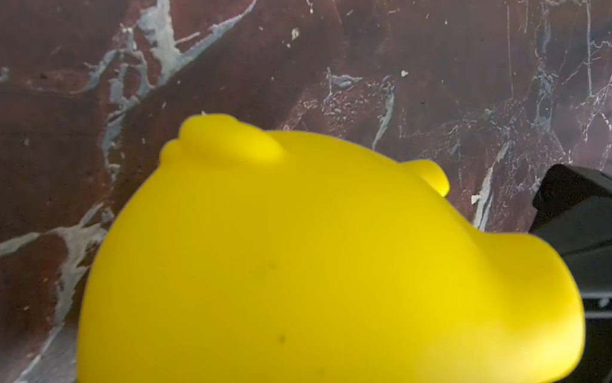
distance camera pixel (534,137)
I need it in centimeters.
About 31.7cm.
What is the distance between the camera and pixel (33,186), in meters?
About 0.125m.
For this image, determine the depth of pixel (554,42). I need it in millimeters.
About 326mm.
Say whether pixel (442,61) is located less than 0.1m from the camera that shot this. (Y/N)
N.
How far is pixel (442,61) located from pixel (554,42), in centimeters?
About 14.7cm.
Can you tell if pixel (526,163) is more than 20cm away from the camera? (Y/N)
Y.
